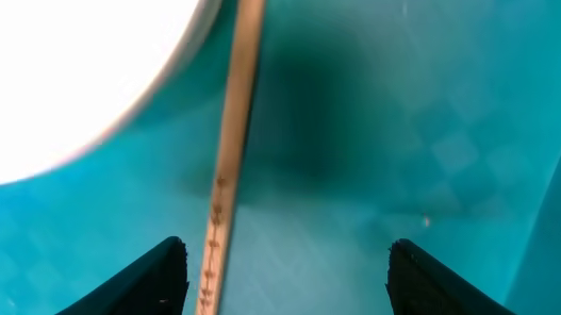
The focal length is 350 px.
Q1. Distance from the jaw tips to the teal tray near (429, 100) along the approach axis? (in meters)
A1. 0.028 m

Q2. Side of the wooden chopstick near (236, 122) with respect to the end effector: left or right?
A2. left

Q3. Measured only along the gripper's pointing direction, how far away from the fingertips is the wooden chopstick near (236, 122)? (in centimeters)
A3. 2.9 cm

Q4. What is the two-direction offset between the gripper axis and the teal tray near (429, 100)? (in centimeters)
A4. right 4.4 cm, then up 3.6 cm

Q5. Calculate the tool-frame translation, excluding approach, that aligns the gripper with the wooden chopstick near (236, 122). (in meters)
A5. left 0.016 m, then up 0.027 m

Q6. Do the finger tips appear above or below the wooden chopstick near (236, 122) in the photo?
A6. below

